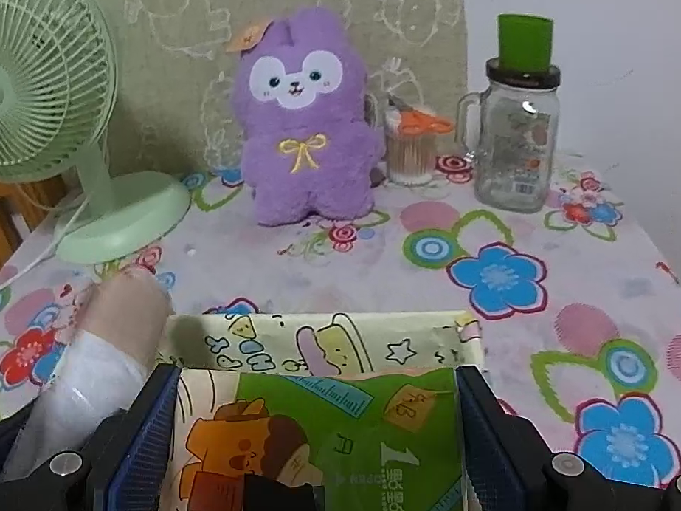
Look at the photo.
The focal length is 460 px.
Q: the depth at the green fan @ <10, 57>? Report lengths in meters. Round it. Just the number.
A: 0.27
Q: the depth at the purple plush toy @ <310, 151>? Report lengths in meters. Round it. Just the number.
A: 0.41
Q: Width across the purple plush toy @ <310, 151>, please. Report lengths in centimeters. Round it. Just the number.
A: 12
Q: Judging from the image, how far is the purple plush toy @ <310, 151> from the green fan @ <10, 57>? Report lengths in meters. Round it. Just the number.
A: 0.28
